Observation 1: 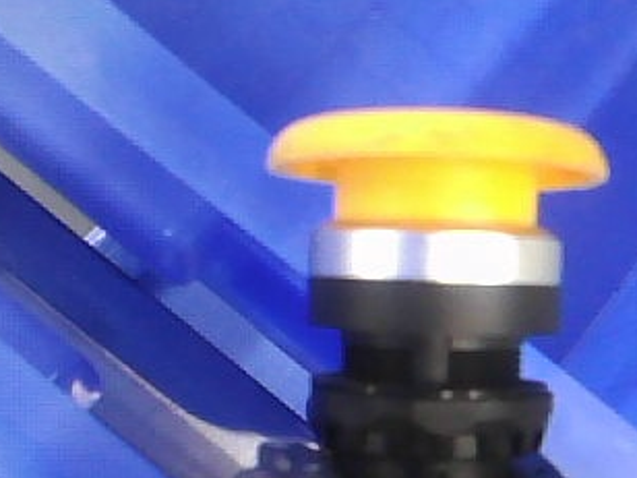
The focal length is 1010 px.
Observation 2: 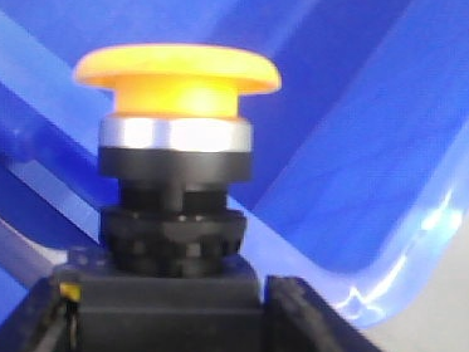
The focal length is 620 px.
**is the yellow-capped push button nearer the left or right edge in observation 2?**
Left.

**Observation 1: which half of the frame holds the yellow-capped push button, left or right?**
Right.

